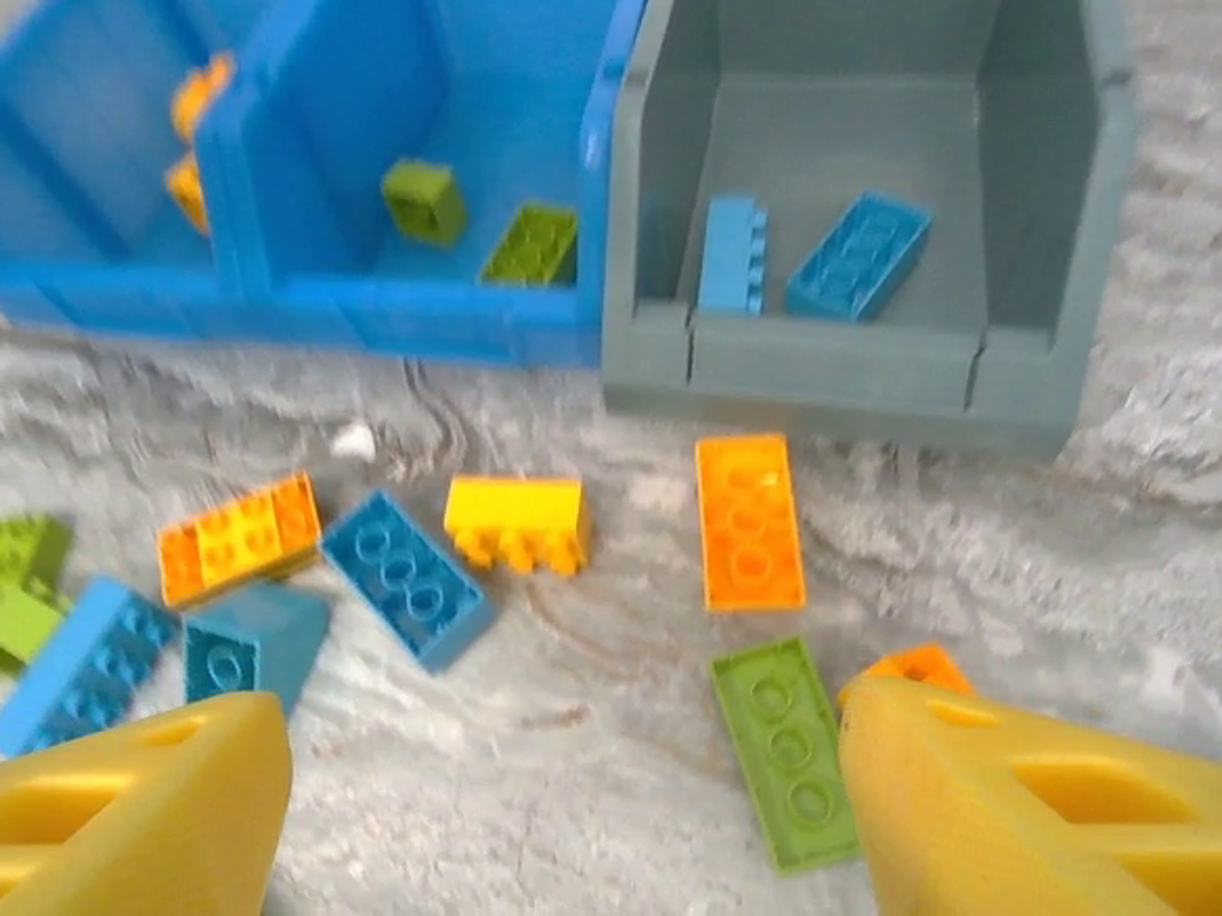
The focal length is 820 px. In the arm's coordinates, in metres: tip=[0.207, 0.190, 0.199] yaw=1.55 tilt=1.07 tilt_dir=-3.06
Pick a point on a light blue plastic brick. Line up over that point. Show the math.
Light blue plastic brick: pixel (437, 611)
Spot straight below the gripper: (681, 888)
Offset right in the image: about -0.074 m
Offset up in the image: about 0.083 m
Image right, in the arm's axes = (cos(yaw), sin(yaw)) = (cos(1.55), sin(1.55)) = (0.021, 1.000)
Image up, in the arm's axes = (-sin(yaw), cos(yaw)) = (-1.000, 0.021)
Move = offset right * image right + offset up * image up = -0.074 * (0.021, 1.000) + 0.083 * (-1.000, 0.021) = (-0.085, -0.072) m
New position = tip + move = (0.207, 0.190) + (-0.085, -0.072) = (0.122, 0.118) m
Distance to move = sqrt((-0.085)^2 + (-0.072)^2) = 0.111 m
Lined up to begin with (within 0.02 m)? 0.111 >= 0.02, so no
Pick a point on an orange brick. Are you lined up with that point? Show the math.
Orange brick: pixel (749, 516)
Spot straight below the gripper: (681, 888)
Offset right in the image: about 0.036 m
Offset up in the image: about 0.109 m
Image right, in the arm's axes = (cos(yaw), sin(yaw)) = (cos(1.55), sin(1.55)) = (0.021, 1.000)
Image up, in the arm's axes = (-sin(yaw), cos(yaw)) = (-1.000, 0.021)
Move = offset right * image right + offset up * image up = 0.036 * (0.021, 1.000) + 0.109 * (-1.000, 0.021) = (-0.108, 0.038) m
New position = tip + move = (0.207, 0.190) + (-0.108, 0.038) = (0.099, 0.228) m
Distance to move = sqrt((-0.108)^2 + 0.038^2) = 0.114 m
Lined up (within 0.02 m)? 0.114 >= 0.02, so no
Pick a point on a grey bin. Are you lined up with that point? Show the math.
Grey bin: pixel (931, 57)
Spot straight below the gripper: (681, 888)
Offset right in the image: about 0.163 m
Offset up in the image: about 0.352 m
Image right, in the arm's axes = (cos(yaw), sin(yaw)) = (cos(1.55), sin(1.55)) = (0.021, 1.000)
Image up, in the arm's axes = (-sin(yaw), cos(yaw)) = (-1.000, 0.021)
Move = offset right * image right + offset up * image up = 0.163 * (0.021, 1.000) + 0.352 * (-1.000, 0.021) = (-0.349, 0.170) m
New position = tip + move = (0.207, 0.190) + (-0.349, 0.170) = (-0.142, 0.360) m
Distance to move = sqrt((-0.349)^2 + 0.170^2) = 0.388 m
Lined up (within 0.02 m)? 0.388 >= 0.02, so no
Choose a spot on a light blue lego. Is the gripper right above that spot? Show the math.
Light blue lego: pixel (847, 281)
Spot straight below the gripper: (681, 888)
Offset right in the image: about 0.090 m
Offset up in the image: about 0.208 m
Image right, in the arm's axes = (cos(yaw), sin(yaw)) = (cos(1.55), sin(1.55)) = (0.021, 1.000)
Image up, in the arm's axes = (-sin(yaw), cos(yaw)) = (-1.000, 0.021)
Move = offset right * image right + offset up * image up = 0.090 * (0.021, 1.000) + 0.208 * (-1.000, 0.021) = (-0.206, 0.094) m
New position = tip + move = (0.207, 0.190) + (-0.206, 0.094) = (0.001, 0.284) m
Distance to move = sqrt((-0.206)^2 + 0.094^2) = 0.226 m
Lined up (within 0.02 m)? 0.226 >= 0.02, so no
